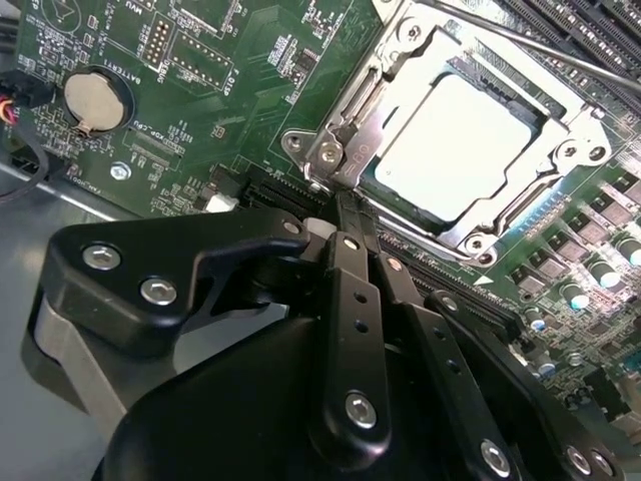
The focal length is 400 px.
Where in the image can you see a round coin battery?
[93, 99]

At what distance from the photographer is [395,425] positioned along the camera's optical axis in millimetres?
71

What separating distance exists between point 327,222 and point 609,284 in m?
0.12

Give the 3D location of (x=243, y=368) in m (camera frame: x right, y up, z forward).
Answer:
(-0.013, -0.023, 0.070)

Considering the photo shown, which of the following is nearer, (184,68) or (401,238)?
(184,68)

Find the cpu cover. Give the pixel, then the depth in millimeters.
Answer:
(395, 84), 126 millimeters

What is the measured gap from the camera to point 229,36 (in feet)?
0.42

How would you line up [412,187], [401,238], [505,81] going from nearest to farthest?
[505,81] < [412,187] < [401,238]

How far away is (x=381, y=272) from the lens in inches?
4.60

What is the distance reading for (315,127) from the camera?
14.2cm

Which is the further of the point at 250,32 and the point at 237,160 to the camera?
the point at 237,160

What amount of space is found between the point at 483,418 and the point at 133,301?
0.214 ft

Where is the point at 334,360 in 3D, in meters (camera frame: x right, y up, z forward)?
(0.003, -0.021, 0.070)

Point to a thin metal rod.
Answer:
(567, 57)

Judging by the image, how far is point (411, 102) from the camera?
12.8cm

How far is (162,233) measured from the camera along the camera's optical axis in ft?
0.28

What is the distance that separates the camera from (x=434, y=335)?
91mm

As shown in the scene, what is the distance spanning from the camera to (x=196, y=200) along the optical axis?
15.9 cm

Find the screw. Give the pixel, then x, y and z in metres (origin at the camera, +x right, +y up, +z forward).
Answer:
(329,153), at (0.004, 0.030, 0.141)

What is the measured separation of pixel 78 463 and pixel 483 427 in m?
0.25

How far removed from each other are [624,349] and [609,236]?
7.4 centimetres
